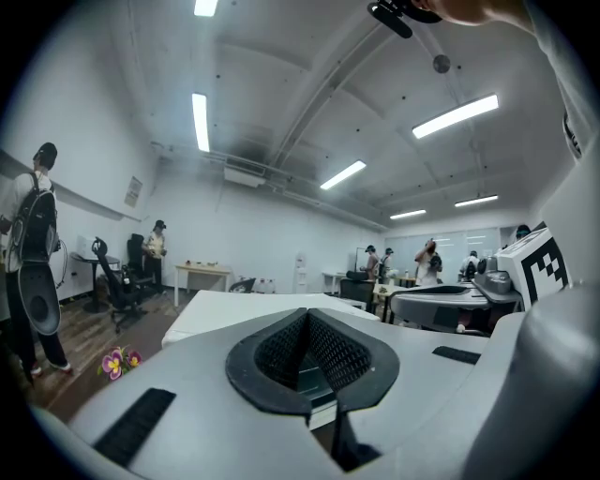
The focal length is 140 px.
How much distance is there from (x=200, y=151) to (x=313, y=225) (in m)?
3.59

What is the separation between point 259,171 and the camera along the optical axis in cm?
305.6

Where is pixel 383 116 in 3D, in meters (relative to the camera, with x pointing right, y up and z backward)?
(1.383, 2.148, -1.831)

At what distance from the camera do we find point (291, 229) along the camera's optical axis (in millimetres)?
4038

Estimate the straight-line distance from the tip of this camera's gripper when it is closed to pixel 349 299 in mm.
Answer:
2097

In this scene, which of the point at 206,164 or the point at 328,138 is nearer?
the point at 328,138

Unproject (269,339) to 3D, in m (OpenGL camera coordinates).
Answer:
(-0.019, -0.055, -0.067)

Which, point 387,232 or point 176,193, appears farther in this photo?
point 387,232

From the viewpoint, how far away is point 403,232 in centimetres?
505.9

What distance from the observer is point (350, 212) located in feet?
15.20

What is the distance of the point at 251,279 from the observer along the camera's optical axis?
2.65 metres

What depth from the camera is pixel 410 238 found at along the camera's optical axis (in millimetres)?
4761

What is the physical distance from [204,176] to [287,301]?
408.8cm

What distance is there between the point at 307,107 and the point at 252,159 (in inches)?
81.70

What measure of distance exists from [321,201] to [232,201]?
2517mm

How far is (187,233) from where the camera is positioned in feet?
9.29

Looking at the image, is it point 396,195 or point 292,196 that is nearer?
point 292,196

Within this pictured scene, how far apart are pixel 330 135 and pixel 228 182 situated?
275.2 centimetres

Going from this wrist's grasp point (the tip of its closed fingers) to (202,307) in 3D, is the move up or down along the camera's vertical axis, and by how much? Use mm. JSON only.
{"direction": "down", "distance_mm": 106}

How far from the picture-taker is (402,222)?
5.17 metres

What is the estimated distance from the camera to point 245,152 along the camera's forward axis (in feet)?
9.89

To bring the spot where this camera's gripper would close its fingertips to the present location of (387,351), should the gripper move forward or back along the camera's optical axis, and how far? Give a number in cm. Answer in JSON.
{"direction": "back", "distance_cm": 5.8}

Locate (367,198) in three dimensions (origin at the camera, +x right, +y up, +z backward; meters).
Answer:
(2.309, 1.496, -4.849)

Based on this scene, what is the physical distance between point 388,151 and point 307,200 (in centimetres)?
244.4

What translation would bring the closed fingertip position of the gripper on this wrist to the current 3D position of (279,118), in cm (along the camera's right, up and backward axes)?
(-45.9, 223.1, -198.0)

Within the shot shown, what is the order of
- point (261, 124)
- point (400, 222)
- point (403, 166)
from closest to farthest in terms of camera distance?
point (261, 124) < point (403, 166) < point (400, 222)

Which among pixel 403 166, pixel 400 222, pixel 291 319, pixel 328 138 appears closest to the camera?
pixel 291 319
